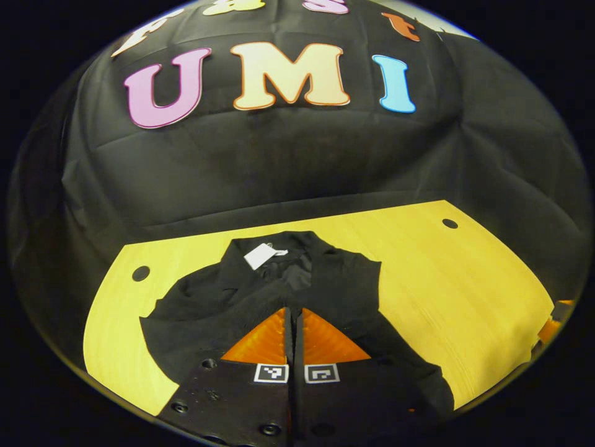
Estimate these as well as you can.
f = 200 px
Quick check: how far is the yellow wooden table at pixel 459,280 from the spot at pixel 365,187, in cm? Roughly is fine. Digits only. 48
Quick check: how far is the black buttoned garment at pixel 198,304 from the white collar label at pixel 260,255, in cm? Roughly is fine. Digits only. 16
Quick check: how far is the spot at pixel 181,105 from the spot at pixel 259,356, in cm? Roughly is fine. Digits only. 62
Quick check: how far is the spot at pixel 355,364 from the spot at pixel 388,241, in cm? Roughly is fine. Digits only. 38
Quick check: how far is the spot at pixel 246,208 from the spot at pixel 274,349, in cm? Roughly is fine. Digits only. 55
what depth is the white collar label at pixel 260,255 at
Use cm. Roughly is fine. Digits only. 37
Tell me how far into the scene the black buttoned garment at pixel 198,304 sits, measured from the camera. Use cm. Roughly is fine. Digits only. 25
Quick one: depth of the yellow wooden table at pixel 459,280, in cm? Roughly is fine. Digits only. 27
